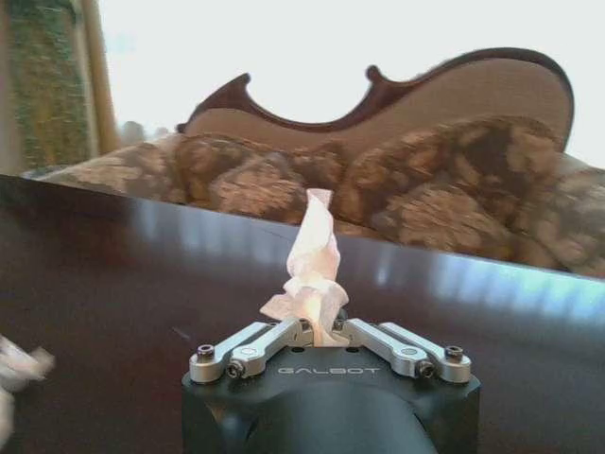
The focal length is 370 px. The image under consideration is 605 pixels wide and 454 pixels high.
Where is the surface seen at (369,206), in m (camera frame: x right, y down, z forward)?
(0.259, -0.080, 1.375)

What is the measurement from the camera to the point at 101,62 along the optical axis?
2.26 metres

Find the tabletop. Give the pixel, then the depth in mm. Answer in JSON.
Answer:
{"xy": [113, 255], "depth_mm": 379}

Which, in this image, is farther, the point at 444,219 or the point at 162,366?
the point at 444,219

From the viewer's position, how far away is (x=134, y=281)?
34.2 centimetres

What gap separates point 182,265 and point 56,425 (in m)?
0.18

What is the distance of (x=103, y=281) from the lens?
339 mm

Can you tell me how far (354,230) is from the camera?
1339mm

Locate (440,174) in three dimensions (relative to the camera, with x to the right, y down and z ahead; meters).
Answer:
(0.506, -0.192, 1.320)

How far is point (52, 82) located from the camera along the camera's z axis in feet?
5.56

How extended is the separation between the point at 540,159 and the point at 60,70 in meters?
2.02

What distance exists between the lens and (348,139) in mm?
1535

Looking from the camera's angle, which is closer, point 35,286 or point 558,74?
point 35,286

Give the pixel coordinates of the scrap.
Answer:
(313,270)

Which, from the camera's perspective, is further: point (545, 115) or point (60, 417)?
point (545, 115)

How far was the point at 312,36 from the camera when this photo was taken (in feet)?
5.21

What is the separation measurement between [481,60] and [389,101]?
1.187 ft

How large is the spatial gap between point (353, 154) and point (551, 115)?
73.6cm

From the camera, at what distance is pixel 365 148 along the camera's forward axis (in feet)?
4.87
